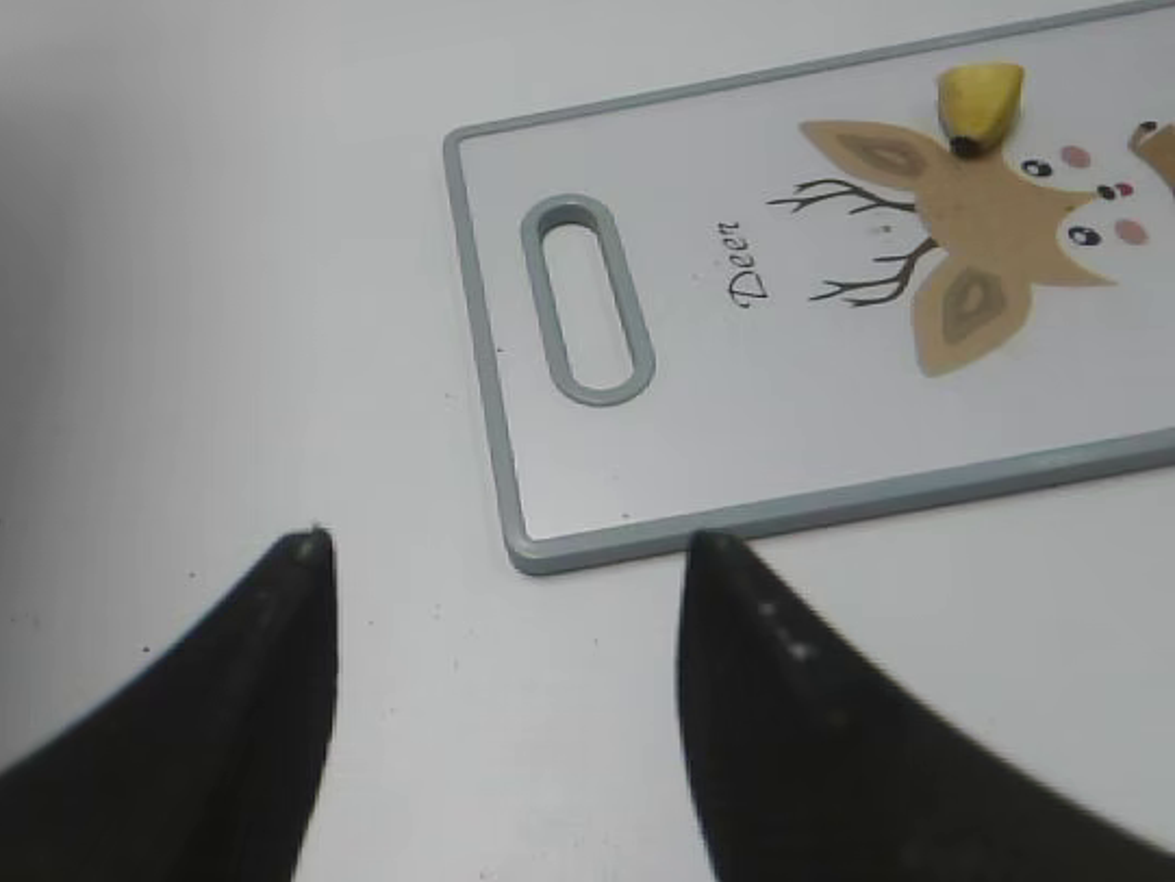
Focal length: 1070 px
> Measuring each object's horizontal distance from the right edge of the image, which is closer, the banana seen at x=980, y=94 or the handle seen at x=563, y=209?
the banana
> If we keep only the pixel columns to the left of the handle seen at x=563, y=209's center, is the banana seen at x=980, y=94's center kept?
no
